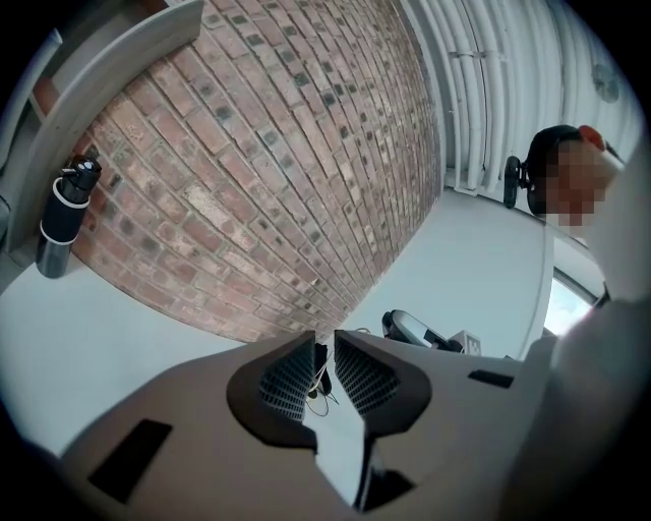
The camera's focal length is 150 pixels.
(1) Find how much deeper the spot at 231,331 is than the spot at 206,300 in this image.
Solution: approx. 10.1 centimeters
